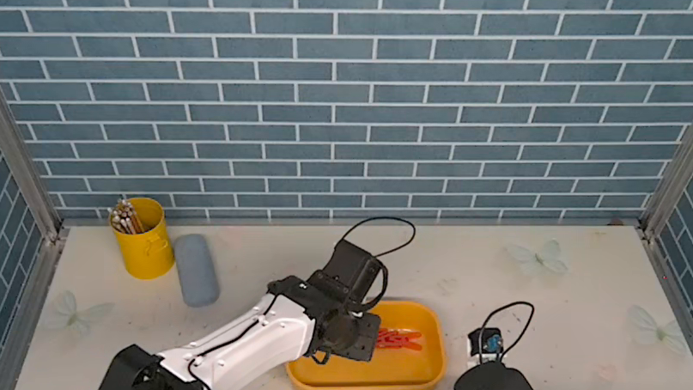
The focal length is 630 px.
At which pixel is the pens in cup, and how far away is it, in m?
(124, 219), 0.997 m
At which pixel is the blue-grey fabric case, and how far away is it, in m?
(195, 268), 1.129 m
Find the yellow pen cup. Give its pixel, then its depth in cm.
(148, 253), 108.1 cm
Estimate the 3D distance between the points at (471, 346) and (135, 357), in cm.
38.4
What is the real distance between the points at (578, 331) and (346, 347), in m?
0.473
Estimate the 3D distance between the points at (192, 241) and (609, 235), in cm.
80.3
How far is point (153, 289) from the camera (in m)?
1.118
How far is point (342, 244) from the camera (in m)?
0.764
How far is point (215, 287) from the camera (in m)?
1.132
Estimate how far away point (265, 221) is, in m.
1.276
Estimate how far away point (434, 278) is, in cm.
114.2
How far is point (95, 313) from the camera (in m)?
1.097
